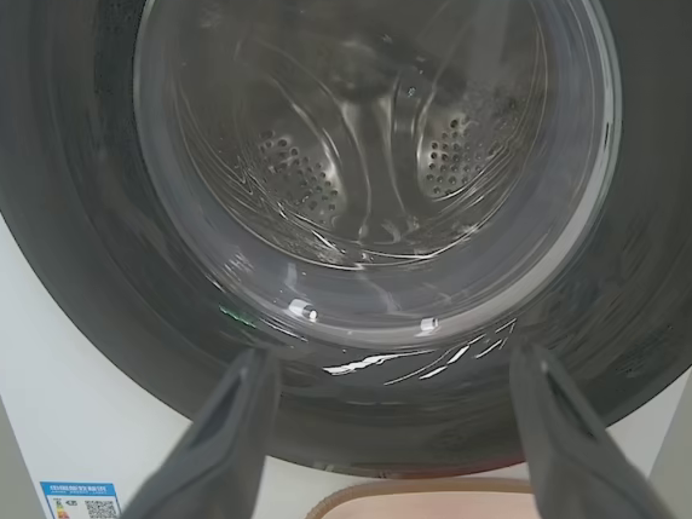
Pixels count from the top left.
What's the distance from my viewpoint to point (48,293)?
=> Approximately 45.0 centimetres.
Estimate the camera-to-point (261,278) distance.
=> Approximately 49.9 centimetres.
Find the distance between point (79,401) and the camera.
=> Approximately 53.0 centimetres.
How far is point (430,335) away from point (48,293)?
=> Approximately 29.3 centimetres.
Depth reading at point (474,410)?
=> Approximately 46.6 centimetres.
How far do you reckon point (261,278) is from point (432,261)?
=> Approximately 14.4 centimetres.
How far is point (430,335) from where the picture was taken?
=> Approximately 48.2 centimetres.
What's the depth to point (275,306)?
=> Approximately 49.5 centimetres.
